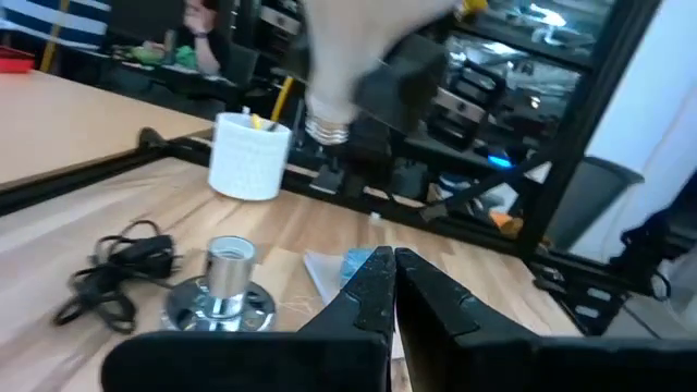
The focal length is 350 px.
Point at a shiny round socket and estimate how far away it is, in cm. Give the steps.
Location: (231, 249)
Edge pixels: (223, 317), (234, 236)
Size in the image = sqrt((234 - 223)**2 + (317 - 236)**2) = 82 px
Actual size ~ 6.7 cm
Distance from the camera = focal length * actual size / size in the image = 350 * 6.7 / 82 = 28.6 cm
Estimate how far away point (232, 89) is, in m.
2.055
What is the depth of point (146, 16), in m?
2.155
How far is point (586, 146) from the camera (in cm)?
61.3
